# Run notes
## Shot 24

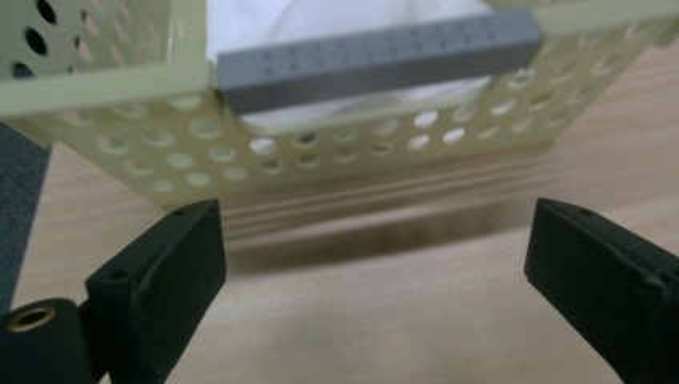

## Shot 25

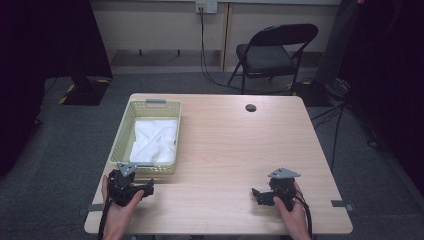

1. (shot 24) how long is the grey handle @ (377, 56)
7.9 centimetres
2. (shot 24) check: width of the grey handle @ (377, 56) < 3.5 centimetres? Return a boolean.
true
